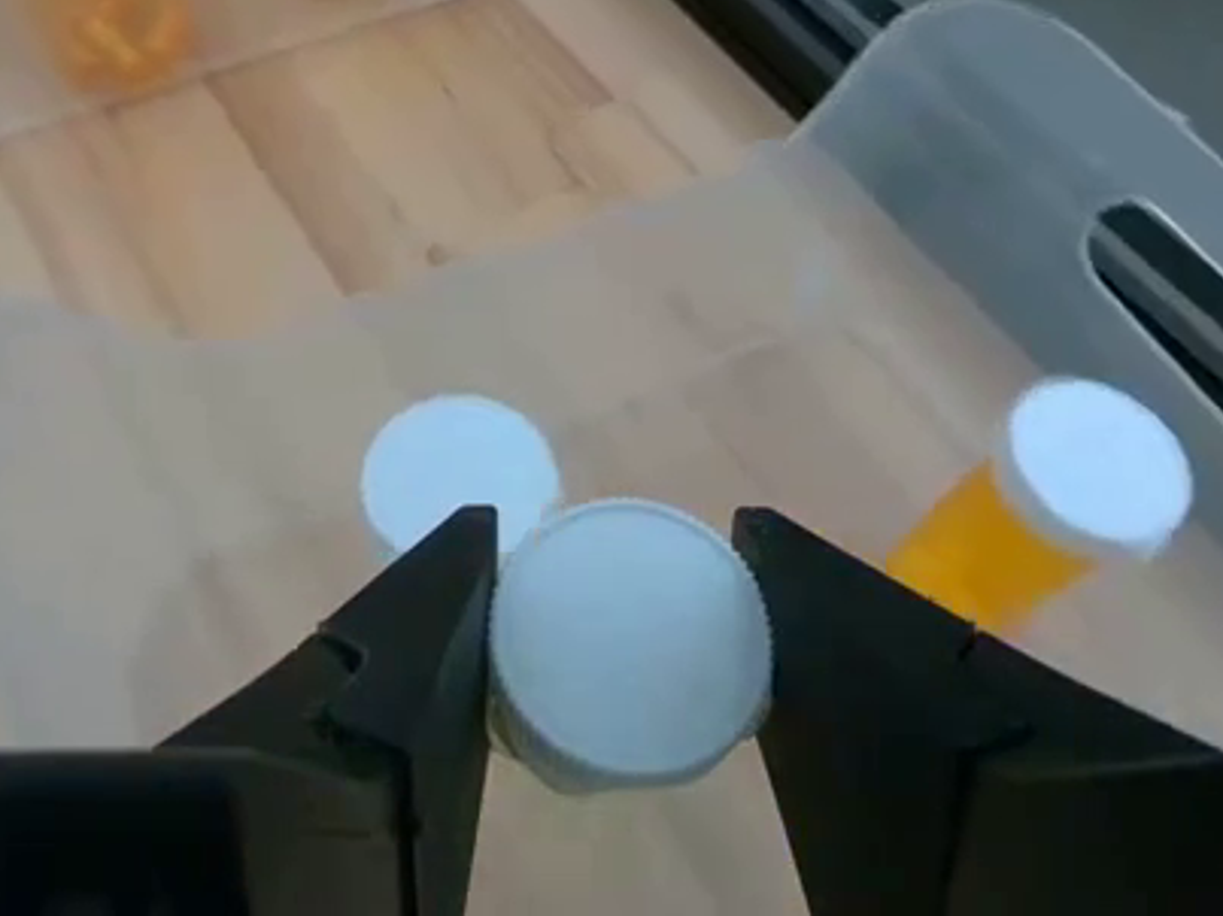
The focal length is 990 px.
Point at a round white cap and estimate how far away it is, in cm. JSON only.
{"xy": [456, 456], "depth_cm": 13.6}
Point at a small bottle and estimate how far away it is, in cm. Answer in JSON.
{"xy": [1075, 501], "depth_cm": 13.5}
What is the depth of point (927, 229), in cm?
23.4
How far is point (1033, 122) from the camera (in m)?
0.17
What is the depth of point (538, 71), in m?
0.28
